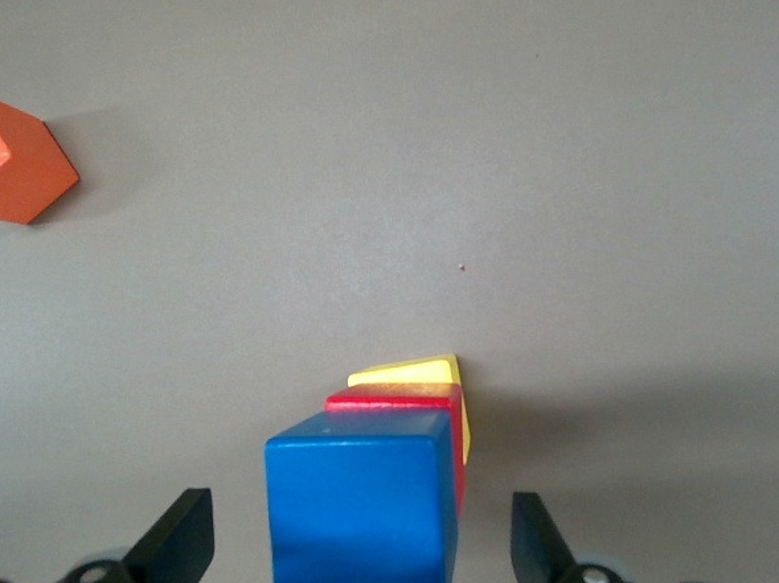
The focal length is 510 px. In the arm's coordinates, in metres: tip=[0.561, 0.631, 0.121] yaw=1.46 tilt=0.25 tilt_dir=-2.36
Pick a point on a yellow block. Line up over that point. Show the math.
Yellow block: at (441, 369)
Going straight down, the gripper lands at: (367, 505)
Gap right in the image ≈ 0.013 m
Gap up in the image ≈ 0.038 m
Image right, in the arm's axes = (cos(yaw), sin(yaw)) = (cos(1.46), sin(1.46)) = (0.111, 0.994)
Image up, in the arm's axes = (-sin(yaw), cos(yaw)) = (-0.994, 0.111)
Move = gap right × image right + gap up × image up = 0.013 × (0.111, 0.994) + 0.038 × (-0.994, 0.111) = (-0.036, 0.017) m
Target = tip + move = (0.561, 0.631) + (-0.036, 0.017) = (0.525, 0.648) m
Length of the move = √((-0.036)² + 0.017²) = 0.040 m
Already lined up (within 0.02 m)? 0.040 ≥ 0.02, so no
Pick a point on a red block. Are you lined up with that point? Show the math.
Red block: at (364, 395)
Going straight down, the gripper lands at: (367, 505)
Gap right in the image ≈ -0.010 m
Gap up in the image ≈ 0.031 m
Image right, in the arm's axes = (cos(yaw), sin(yaw)) = (cos(1.46), sin(1.46)) = (0.111, 0.994)
Image up, in the arm's axes = (-sin(yaw), cos(yaw)) = (-0.994, 0.111)
Move = gap right × image right + gap up × image up = -0.010 × (0.111, 0.994) + 0.031 × (-0.994, 0.111) = (-0.032, -0.006) m
Target = tip + move = (0.561, 0.631) + (-0.032, -0.006) = (0.529, 0.625) m
Length of the move = √((-0.032)² + (-0.006)²) = 0.033 m
Lined up (within 0.02 m)? 0.033 ≥ 0.02, so no
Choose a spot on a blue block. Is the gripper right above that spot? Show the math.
Blue block: at (359, 481)
Going straight down, the gripper lands at: (367, 505)
Gap right in the image ≈ 0.003 m
Gap up in the image ≈ 0.014 m
Image right, in the arm's axes = (cos(yaw), sin(yaw)) = (cos(1.46), sin(1.46)) = (0.111, 0.994)
Image up, in the arm's axes = (-sin(yaw), cos(yaw)) = (-0.994, 0.111)
Move = gap right × image right + gap up × image up = 0.003 × (0.111, 0.994) + 0.014 × (-0.994, 0.111) = (-0.014, 0.005) m
Target = tip + move = (0.561, 0.631) + (-0.014, 0.005) = (0.547, 0.636) m
Length of the move = √((-0.014)² + 0.005²) = 0.015 m
Lined up (within 0.02 m)? 0.015 < 0.02, so yes
